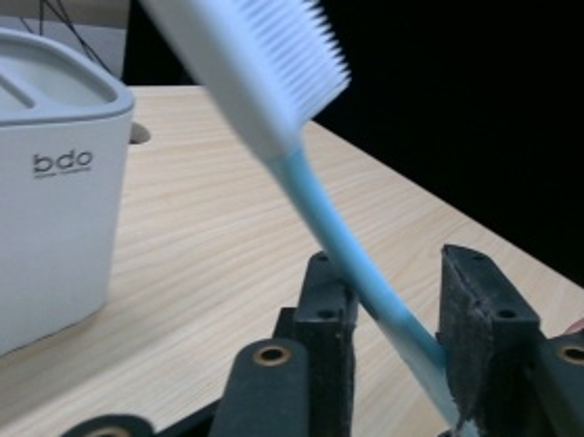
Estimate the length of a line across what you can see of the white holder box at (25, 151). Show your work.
Actual span: about 13.1 cm
Endpoints: (25, 34), (25, 343)
Apparent span = 343 - 34 = 309 px
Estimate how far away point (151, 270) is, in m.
0.27
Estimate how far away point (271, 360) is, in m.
0.07
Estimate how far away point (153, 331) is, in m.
0.23
